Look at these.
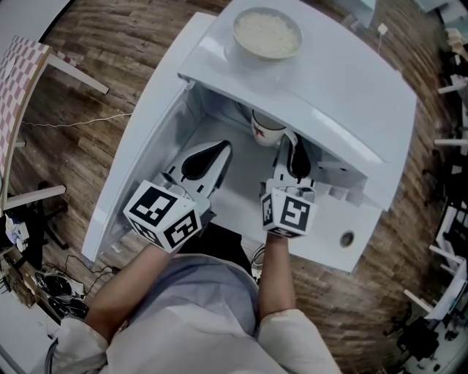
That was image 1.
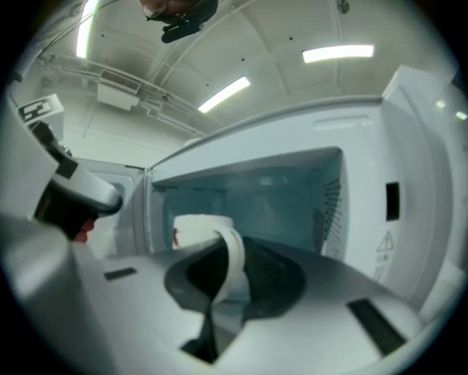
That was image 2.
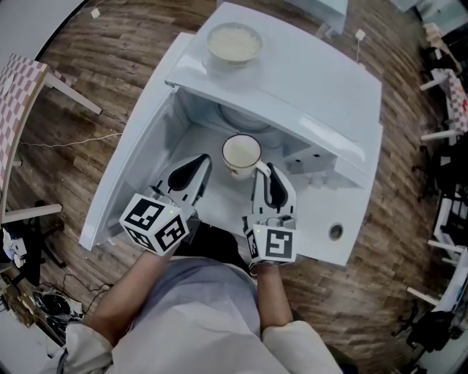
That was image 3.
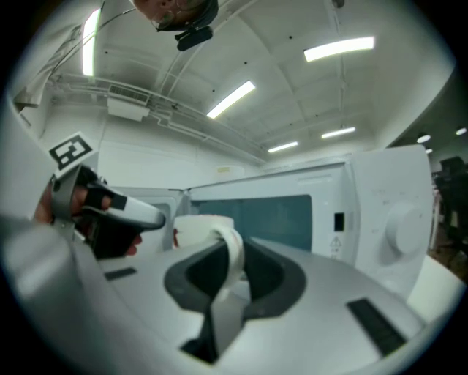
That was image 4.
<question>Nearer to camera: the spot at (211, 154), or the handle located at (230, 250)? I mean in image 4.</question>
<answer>The handle located at (230, 250).</answer>
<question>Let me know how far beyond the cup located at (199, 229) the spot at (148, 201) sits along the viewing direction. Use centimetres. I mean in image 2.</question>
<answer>8 cm.</answer>
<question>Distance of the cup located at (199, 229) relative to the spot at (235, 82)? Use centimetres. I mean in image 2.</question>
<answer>223 cm.</answer>
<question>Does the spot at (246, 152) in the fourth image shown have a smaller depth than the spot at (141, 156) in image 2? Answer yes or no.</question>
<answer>No.</answer>
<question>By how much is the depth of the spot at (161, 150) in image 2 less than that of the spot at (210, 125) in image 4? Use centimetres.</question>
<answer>87 cm.</answer>
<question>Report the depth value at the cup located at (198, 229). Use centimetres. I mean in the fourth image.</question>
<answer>10 cm.</answer>
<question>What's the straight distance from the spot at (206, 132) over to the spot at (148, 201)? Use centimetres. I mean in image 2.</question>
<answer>382 cm.</answer>
